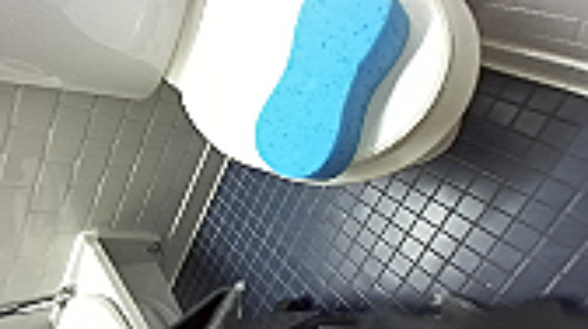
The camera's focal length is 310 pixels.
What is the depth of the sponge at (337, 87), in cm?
35.2
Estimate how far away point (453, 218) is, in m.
0.693
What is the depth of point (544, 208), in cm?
59.3
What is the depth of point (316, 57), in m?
0.336
